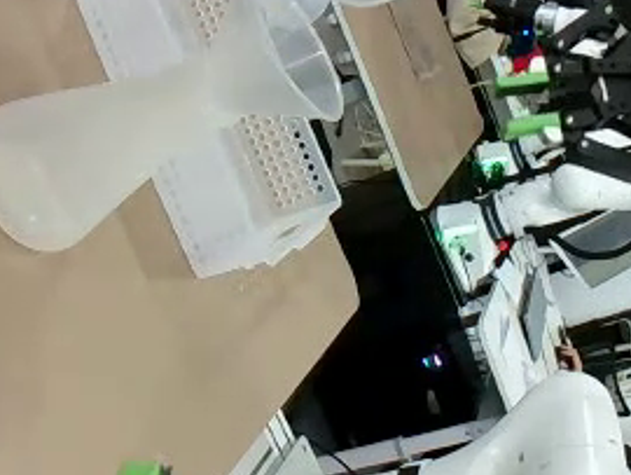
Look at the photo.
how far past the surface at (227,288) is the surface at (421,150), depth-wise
1.22m.

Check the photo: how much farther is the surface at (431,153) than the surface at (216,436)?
1.36m.

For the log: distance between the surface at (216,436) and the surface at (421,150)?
1.40m.

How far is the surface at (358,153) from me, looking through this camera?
2.98m.

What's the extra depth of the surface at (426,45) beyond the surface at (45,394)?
1.82m.

